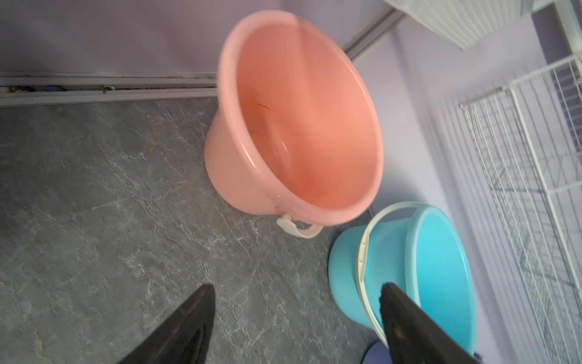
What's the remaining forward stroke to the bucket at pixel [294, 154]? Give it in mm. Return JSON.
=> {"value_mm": 313}
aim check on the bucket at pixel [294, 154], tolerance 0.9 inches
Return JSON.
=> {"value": false}
